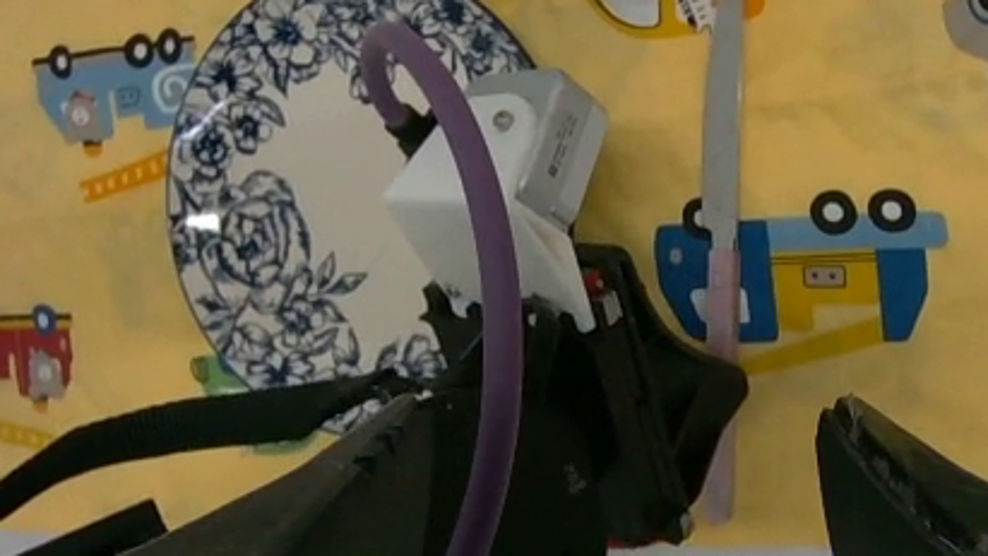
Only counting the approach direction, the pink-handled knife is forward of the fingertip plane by 0.23 m.
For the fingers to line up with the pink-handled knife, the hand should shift 0.04 m to the right.
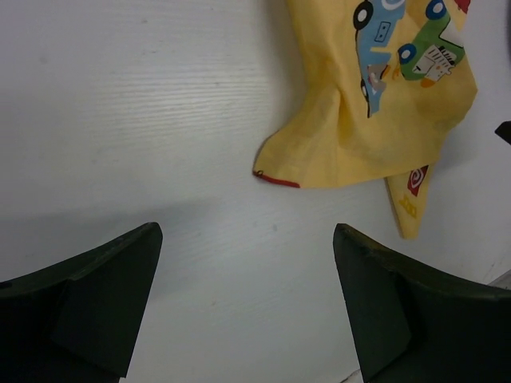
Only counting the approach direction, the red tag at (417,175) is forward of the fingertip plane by 0.15 m.
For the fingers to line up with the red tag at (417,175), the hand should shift 0.18 m to the right.
